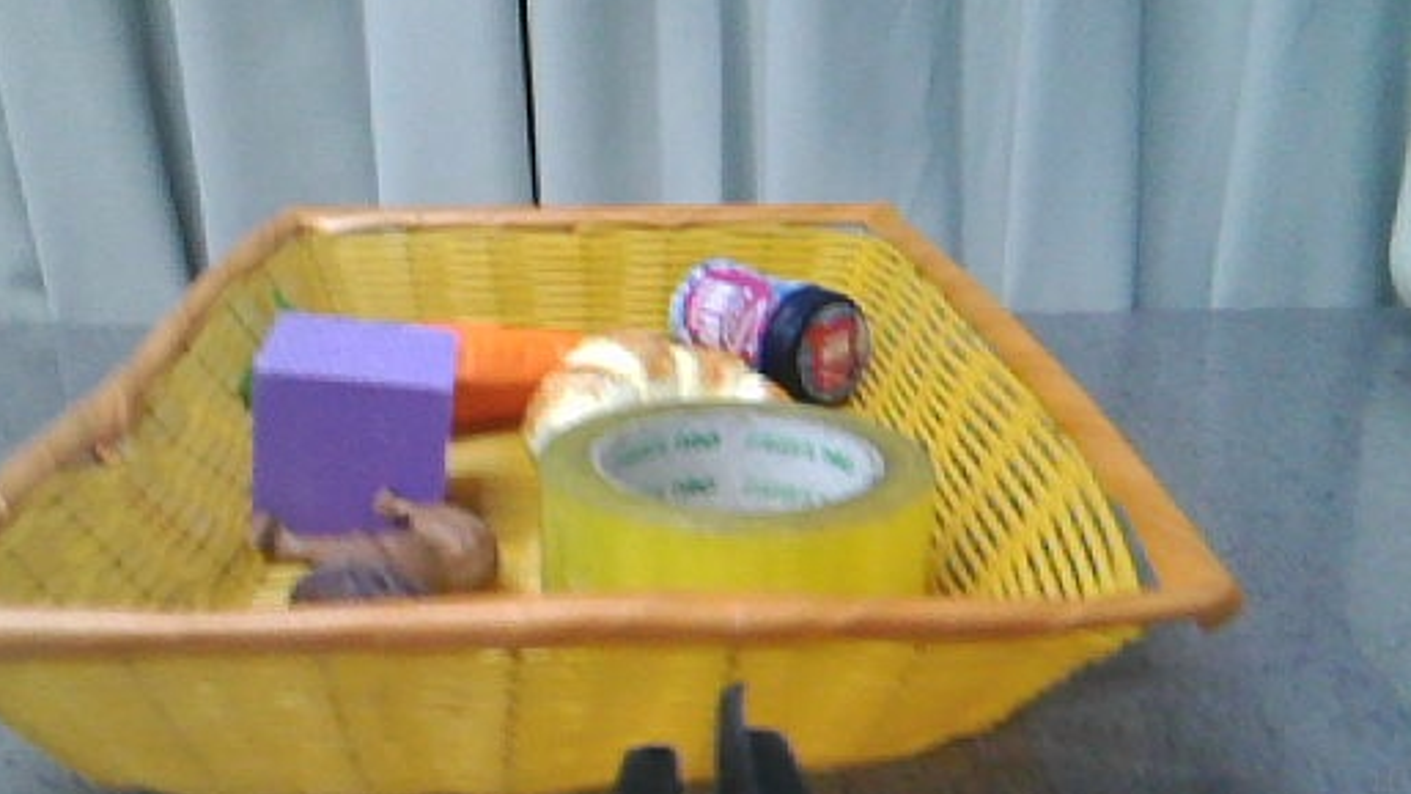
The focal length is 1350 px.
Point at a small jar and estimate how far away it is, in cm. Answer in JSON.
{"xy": [797, 333], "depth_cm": 53.6}
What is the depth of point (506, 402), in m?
0.539
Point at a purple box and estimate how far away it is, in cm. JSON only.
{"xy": [352, 397], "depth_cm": 42.1}
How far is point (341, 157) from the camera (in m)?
0.756
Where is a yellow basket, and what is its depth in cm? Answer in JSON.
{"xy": [127, 696], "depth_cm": 28.7}
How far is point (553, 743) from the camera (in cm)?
30.6
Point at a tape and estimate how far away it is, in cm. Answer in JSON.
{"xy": [627, 534], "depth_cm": 33.5}
